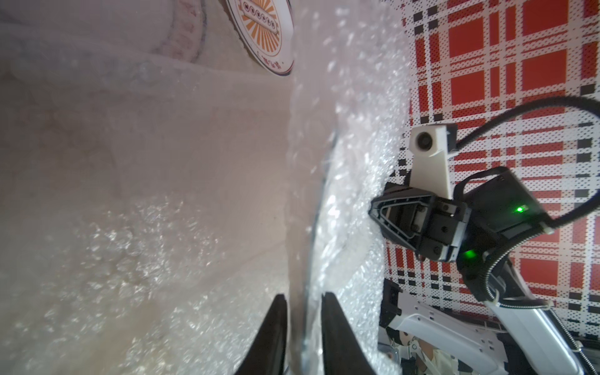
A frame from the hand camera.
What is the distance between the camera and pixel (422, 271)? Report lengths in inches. 27.3 in
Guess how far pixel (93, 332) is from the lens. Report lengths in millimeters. 156 mm
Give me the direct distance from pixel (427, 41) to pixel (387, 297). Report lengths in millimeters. 621 mm
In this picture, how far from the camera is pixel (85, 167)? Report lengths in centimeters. 15.5 cm
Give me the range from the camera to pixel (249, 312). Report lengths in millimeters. 287 mm
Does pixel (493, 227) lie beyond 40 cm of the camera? no
